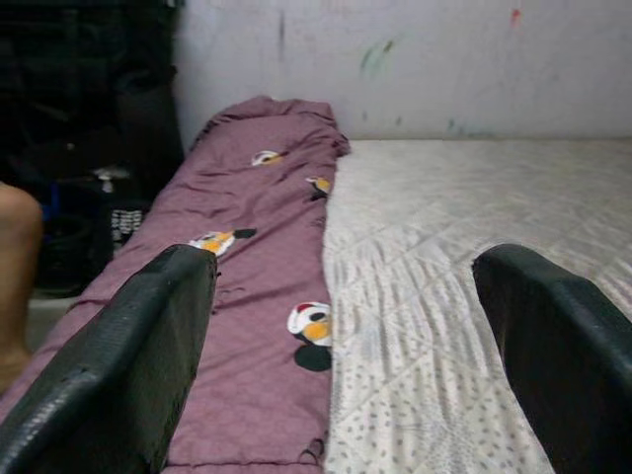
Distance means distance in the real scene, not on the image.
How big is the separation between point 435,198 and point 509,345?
945 mm

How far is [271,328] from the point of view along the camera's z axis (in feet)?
1.95

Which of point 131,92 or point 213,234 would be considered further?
point 131,92

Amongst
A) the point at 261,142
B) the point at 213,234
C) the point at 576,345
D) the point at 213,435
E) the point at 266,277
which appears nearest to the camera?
the point at 576,345

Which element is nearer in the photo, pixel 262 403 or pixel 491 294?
pixel 491 294

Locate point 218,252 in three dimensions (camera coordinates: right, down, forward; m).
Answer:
(-0.187, 0.039, 0.779)

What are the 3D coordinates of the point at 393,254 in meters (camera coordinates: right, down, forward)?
(0.153, 0.043, 0.789)

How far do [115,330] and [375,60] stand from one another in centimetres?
138.8

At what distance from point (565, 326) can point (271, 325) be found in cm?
55.8

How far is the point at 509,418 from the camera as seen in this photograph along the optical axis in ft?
1.59

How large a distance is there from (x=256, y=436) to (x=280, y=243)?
1.325 ft

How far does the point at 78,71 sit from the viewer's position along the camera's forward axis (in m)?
0.99

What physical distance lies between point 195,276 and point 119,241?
4.016 feet

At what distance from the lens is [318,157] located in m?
1.15

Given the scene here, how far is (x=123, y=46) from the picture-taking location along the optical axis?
989 millimetres

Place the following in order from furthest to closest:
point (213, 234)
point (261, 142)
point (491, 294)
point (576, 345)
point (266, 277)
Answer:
point (261, 142) > point (213, 234) > point (266, 277) > point (491, 294) > point (576, 345)

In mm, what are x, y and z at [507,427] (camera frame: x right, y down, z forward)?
(226, 230, 474)

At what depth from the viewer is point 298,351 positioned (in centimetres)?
55.9

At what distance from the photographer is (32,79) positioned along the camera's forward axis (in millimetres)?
1010

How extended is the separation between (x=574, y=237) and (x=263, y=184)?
70.1cm

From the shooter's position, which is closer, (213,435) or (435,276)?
(213,435)

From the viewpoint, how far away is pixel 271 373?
0.52 meters

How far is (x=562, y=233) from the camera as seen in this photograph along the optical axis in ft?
2.75
